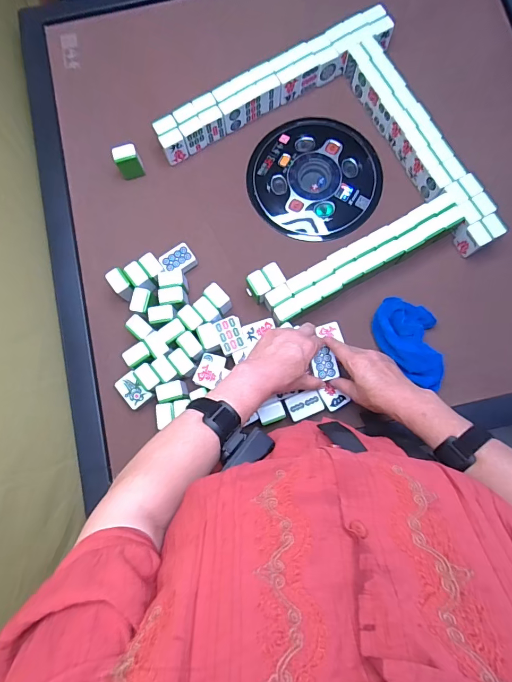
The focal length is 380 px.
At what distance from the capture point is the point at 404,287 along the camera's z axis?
2.152ft

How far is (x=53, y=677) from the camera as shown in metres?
0.207

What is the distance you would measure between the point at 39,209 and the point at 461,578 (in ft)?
2.427

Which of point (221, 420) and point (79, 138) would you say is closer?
point (221, 420)

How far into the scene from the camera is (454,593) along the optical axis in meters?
0.226

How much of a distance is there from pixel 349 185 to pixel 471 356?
362mm

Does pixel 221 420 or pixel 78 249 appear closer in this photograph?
pixel 221 420

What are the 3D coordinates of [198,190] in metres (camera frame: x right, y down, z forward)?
(-0.102, -0.268, 0.682)

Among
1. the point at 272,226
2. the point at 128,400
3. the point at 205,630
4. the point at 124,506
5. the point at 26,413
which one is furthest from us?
the point at 272,226

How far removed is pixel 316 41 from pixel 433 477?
0.718m

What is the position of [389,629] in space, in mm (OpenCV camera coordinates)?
(72, 156, 207)

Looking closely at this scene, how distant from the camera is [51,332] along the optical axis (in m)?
0.613

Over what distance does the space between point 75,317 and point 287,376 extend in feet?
1.232

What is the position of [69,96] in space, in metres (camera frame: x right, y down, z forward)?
(-0.339, -0.447, 0.698)

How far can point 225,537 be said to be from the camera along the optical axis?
0.877 feet

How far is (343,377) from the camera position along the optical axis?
21.89 inches

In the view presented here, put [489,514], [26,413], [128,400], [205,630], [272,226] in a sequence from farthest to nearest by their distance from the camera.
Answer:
[272,226]
[128,400]
[26,413]
[489,514]
[205,630]

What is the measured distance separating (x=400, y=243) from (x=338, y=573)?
0.495 m

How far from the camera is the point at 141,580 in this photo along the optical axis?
0.859ft

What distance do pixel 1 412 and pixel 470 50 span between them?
0.966 metres

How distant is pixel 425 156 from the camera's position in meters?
0.622

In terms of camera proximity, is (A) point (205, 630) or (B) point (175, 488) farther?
(B) point (175, 488)

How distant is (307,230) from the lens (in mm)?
640
